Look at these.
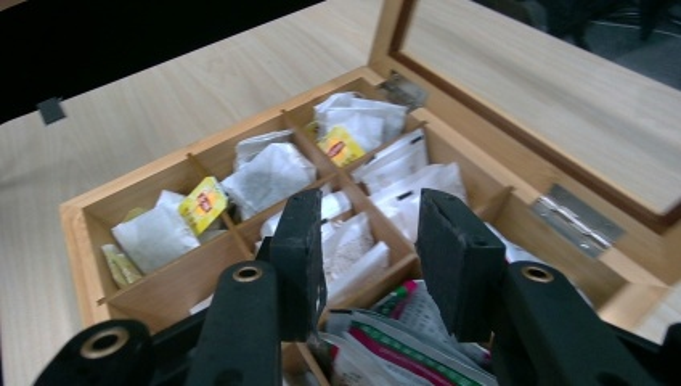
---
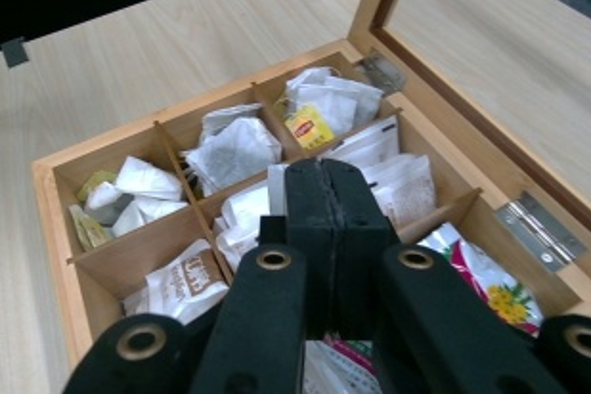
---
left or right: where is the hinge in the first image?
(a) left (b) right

b

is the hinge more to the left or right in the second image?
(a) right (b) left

a

